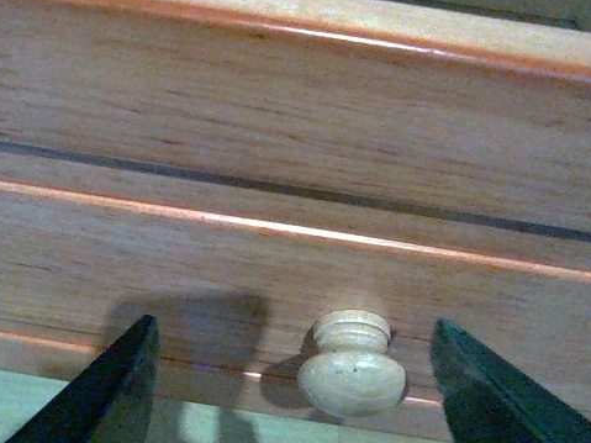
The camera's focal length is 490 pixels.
Question: For the next grasp on the pale round knob located at (351, 364), shift left or shift right?
Answer: right

